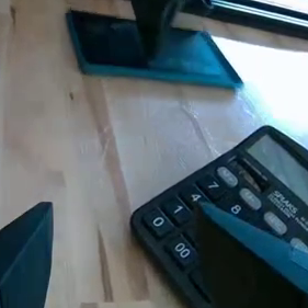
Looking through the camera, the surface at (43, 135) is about 26.7 cm away.
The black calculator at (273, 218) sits 25.1 cm from the camera.
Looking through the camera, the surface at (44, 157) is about 25.2 cm away.
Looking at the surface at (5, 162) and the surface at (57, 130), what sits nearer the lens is the surface at (5, 162).
